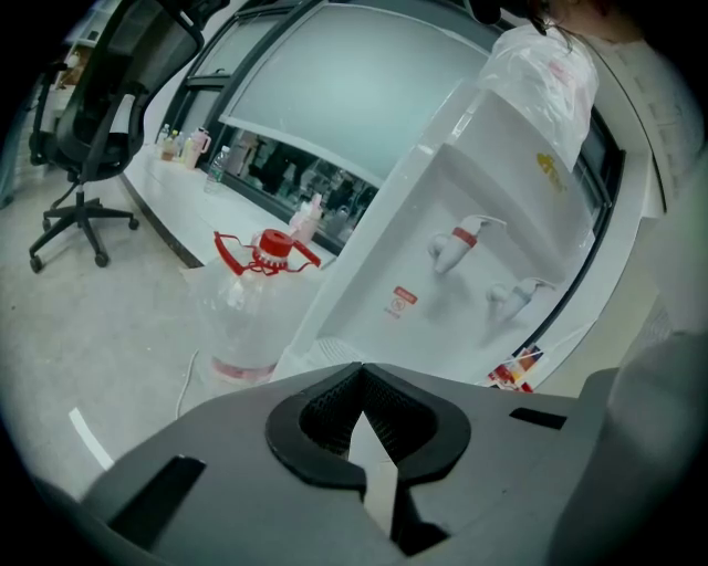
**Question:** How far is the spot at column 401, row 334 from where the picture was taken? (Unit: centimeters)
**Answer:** Roughly 24.0 cm.

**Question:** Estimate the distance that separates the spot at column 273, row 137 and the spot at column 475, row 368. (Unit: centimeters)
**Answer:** Roughly 129.5 cm.

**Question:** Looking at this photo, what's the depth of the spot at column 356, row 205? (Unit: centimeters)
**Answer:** Roughly 103.9 cm.

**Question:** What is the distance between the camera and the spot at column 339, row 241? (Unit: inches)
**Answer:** Roughly 36.8 in.

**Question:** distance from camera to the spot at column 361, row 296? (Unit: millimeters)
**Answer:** Roughly 231 mm.

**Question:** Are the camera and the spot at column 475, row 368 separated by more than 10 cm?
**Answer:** Yes.

